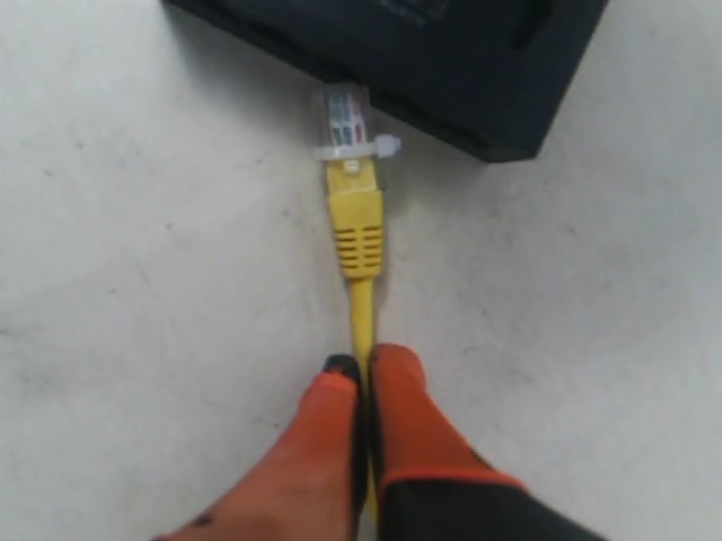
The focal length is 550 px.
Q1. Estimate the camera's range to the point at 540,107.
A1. Around 0.101m

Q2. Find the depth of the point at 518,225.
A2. Around 0.135m

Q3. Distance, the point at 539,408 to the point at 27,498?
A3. Around 0.120m

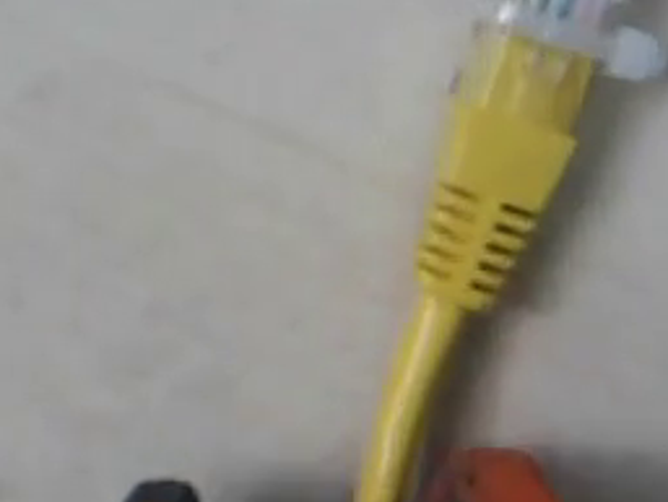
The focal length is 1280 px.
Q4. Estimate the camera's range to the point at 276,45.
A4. Around 0.125m

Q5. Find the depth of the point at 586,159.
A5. Around 0.126m

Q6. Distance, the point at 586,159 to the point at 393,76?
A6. Around 0.021m

